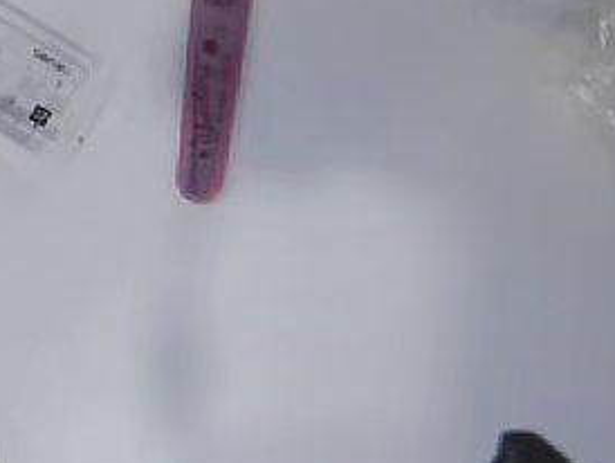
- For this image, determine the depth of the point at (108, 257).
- It's 33.2 cm away.
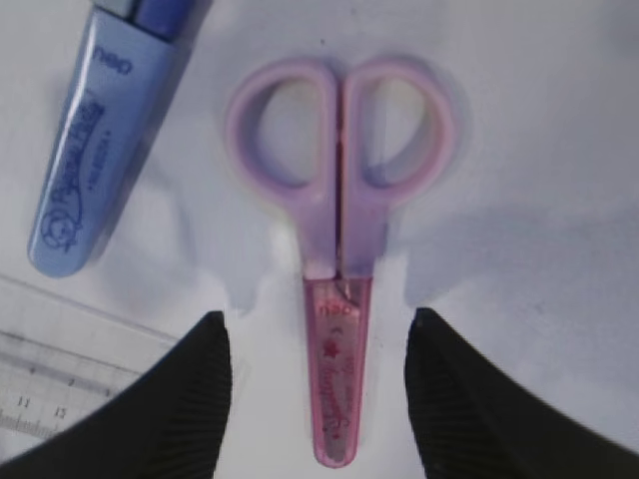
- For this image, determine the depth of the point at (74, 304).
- It's 13.8 cm away.
